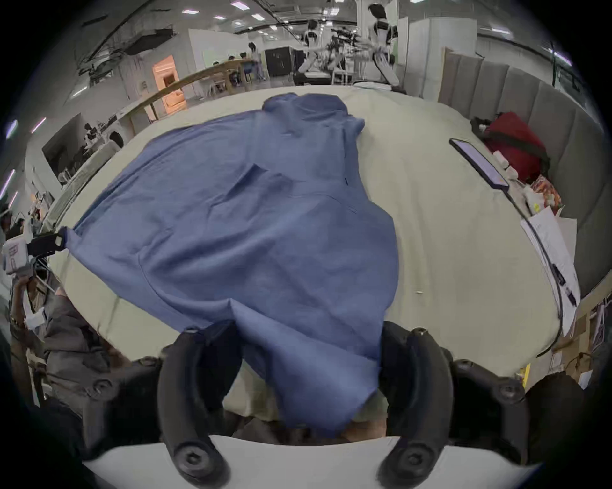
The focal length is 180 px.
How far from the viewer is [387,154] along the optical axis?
0.728ft

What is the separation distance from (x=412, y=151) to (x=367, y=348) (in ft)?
0.955

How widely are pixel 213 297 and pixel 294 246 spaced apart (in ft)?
0.235

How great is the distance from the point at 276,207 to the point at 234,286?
7.9 centimetres

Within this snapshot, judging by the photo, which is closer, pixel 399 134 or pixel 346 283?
pixel 346 283

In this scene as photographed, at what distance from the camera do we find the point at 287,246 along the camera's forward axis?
13.2 cm

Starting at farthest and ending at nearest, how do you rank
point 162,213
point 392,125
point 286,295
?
point 392,125
point 162,213
point 286,295

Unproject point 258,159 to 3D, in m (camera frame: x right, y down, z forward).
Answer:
(-0.063, -0.112, 0.217)

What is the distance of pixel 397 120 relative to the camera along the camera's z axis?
0.323 metres

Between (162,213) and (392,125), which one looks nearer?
(162,213)

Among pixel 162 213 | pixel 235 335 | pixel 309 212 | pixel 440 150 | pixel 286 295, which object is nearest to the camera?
pixel 235 335

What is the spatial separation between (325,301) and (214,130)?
439mm

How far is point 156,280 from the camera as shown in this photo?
0.404 ft

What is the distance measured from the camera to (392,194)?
0.569 feet

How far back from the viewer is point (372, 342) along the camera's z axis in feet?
0.278

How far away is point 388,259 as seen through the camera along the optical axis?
12.6 centimetres

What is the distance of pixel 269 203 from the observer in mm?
164

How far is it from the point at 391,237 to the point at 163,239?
214mm

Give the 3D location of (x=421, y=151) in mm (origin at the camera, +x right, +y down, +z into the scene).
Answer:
(193, -156, 235)

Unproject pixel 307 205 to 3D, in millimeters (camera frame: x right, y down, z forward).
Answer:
(1, -34, 152)

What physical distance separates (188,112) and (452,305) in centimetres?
118.9

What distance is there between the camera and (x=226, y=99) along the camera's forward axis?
68.1 centimetres
